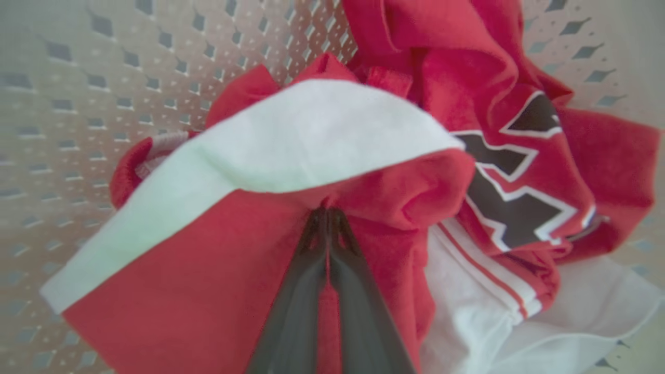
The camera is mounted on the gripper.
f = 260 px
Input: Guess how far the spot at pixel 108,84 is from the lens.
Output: 8.3 cm
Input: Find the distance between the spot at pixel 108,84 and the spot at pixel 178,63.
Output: 2.4 cm
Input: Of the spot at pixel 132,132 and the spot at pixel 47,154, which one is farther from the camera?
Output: the spot at pixel 132,132
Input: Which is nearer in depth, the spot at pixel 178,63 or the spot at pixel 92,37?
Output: the spot at pixel 92,37
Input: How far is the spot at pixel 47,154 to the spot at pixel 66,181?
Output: 2.5 cm
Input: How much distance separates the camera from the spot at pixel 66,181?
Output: 10.6 cm
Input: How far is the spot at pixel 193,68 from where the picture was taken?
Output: 10.2 cm
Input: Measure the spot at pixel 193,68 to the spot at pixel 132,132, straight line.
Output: 4.1 cm
